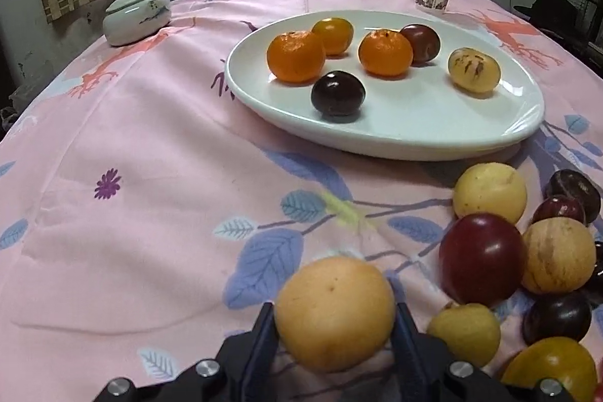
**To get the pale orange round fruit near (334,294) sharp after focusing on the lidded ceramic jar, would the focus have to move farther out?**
No

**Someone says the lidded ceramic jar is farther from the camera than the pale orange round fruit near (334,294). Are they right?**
Yes

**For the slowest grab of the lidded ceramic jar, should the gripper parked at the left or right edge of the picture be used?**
Right

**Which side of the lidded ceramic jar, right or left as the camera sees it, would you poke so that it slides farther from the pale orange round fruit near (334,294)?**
Right

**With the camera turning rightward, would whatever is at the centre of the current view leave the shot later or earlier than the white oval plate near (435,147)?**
Earlier

